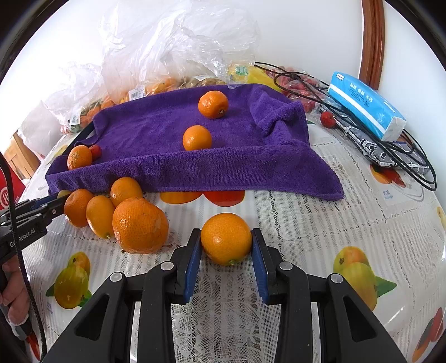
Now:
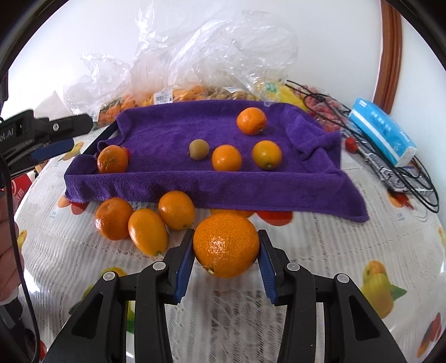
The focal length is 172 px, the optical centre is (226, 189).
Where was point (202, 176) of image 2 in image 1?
[144, 160]
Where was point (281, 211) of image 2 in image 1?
[230, 190]
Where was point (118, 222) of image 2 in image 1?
[79, 209]
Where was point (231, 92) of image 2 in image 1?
[200, 79]
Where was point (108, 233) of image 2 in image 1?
[73, 220]
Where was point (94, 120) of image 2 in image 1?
[74, 123]
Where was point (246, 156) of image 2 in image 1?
hidden
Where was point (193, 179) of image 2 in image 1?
[137, 164]
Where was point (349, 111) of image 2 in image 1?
[327, 87]
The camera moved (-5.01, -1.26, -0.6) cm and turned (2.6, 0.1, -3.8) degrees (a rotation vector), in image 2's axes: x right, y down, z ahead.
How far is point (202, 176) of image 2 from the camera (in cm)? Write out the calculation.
Same point in image 1: (144, 160)
Lens distortion: too large to triangulate
Depth ~ 14.3 cm
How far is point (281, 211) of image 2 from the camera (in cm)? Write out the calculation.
Same point in image 1: (230, 190)
Lens distortion: small
Without the rotation = (230, 190) rotated by (-2.6, -0.1, 3.8) degrees = (229, 198)
Parallax in x = 229 - 281 = -52 px
Pixels from centre = 229 - 226 = 3 px
Depth = (focal length * move right - pixels from centre * move ahead) / parallax = (172 * (-5.01) - 3 * (-0.6)) / (-52) = (-861.72 - (-1.8)) / (-52) = -859.92 / (-52) = 16.5 cm
